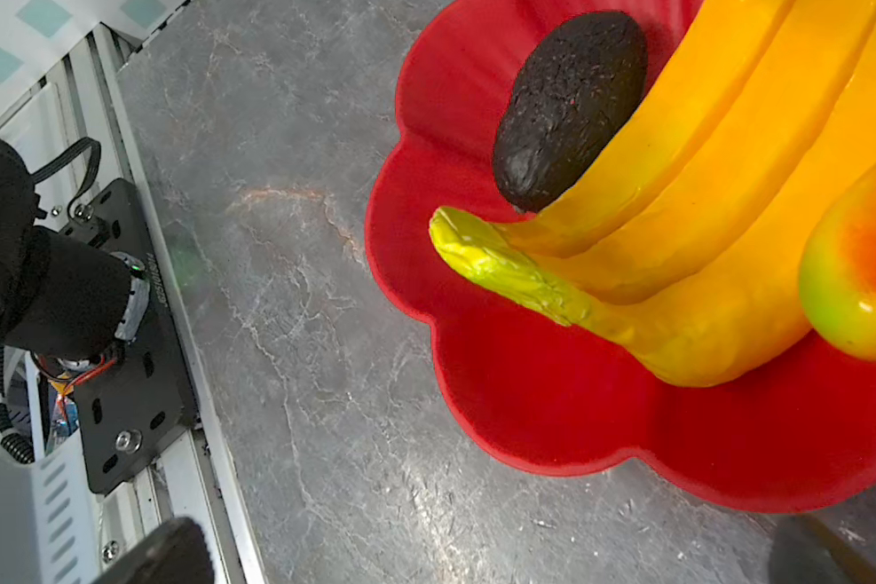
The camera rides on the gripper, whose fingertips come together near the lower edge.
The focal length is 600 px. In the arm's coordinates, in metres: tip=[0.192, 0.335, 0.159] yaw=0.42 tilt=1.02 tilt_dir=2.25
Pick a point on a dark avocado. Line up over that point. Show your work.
Dark avocado: pixel (578, 90)
Where the gripper would land: (645, 564)
Offset right in the picture ≈ 0.003 m
Offset up in the picture ≈ 0.163 m
Picture right, in the arm's axes = (cos(yaw), sin(yaw)) = (cos(0.42), sin(0.42)) = (0.913, 0.408)
Picture up, in the arm's axes = (-sin(yaw), cos(yaw)) = (-0.408, 0.913)
Move = offset right * picture right + offset up * picture up = 0.003 * (0.913, 0.408) + 0.163 * (-0.408, 0.913) = (-0.064, 0.150) m
Target = tip + move = (0.192, 0.335) + (-0.064, 0.150) = (0.128, 0.485) m
Length of the move = sqrt((-0.064)^2 + 0.150^2) = 0.163 m
Lined up to begin with (within 0.02 m)? 0.163 >= 0.02, so no
